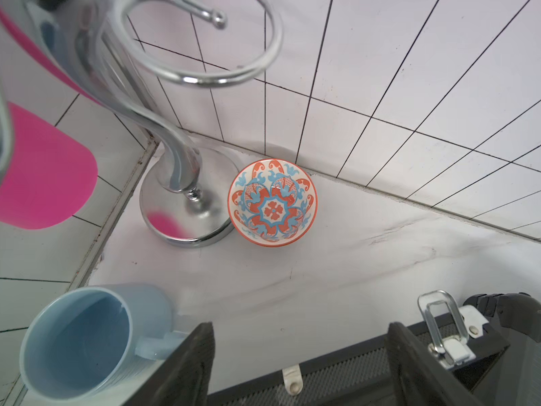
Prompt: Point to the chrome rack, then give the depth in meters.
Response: <184, 183>, 0.29 metres

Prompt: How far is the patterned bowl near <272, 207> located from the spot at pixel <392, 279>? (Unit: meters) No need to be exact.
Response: 0.21

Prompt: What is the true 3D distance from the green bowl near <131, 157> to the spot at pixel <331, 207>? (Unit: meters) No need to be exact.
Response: no green bowl in this image

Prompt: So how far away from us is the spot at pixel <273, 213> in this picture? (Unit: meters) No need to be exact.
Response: 0.34

